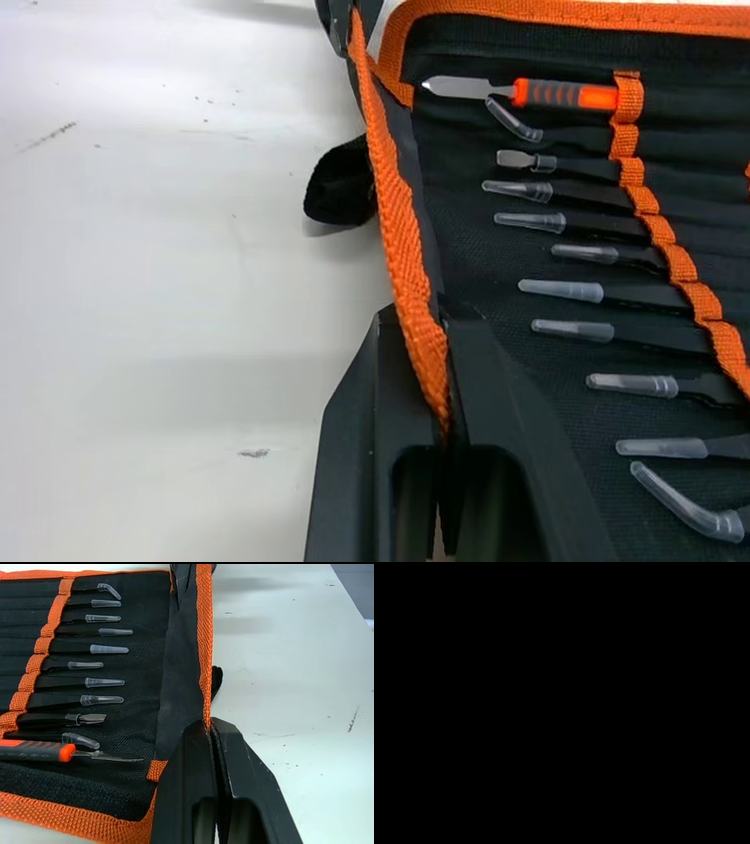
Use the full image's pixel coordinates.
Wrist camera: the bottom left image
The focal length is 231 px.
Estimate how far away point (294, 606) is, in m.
0.194
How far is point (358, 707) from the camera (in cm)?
14.1
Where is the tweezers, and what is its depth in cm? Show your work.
Pixel: (87, 666)
Opposite edges: (41, 665), (102, 665)
Apparent size = 102 − 41 = 61 px
True size ≈ 4.1 cm
Distance from the camera = focal length × true size ÷ apparent size = 231 × 4.1 ÷ 61 = 15.5 cm
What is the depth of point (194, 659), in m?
0.130
